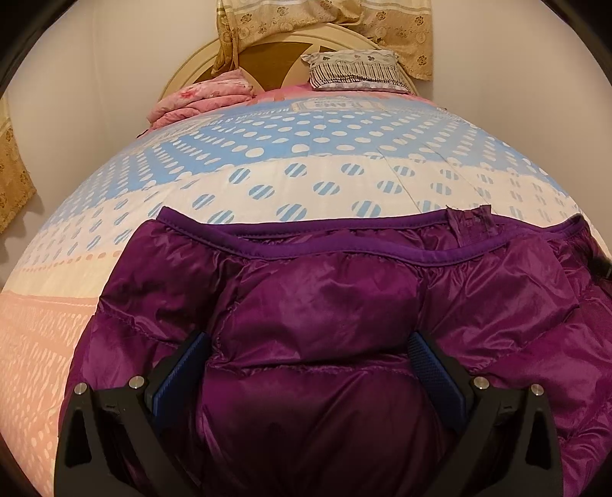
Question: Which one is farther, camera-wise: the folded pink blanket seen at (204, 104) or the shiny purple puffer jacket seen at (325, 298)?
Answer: the folded pink blanket

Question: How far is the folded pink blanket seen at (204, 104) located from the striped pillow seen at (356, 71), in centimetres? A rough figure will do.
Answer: approximately 82 cm

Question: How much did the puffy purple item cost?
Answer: I can't tell from the photo.

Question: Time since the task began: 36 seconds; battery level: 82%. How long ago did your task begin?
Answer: 36 seconds ago

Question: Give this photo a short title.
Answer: Purple Puffer on a Patterned Bed

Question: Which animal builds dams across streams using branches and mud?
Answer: The beaver

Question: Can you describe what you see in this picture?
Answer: I see a shiny purple puffy garment in front of my gripper's two fingers, lying on a bed with a blue, white and peach patterned cover, with folded pink fabric and a pillow near the rounded headboard.

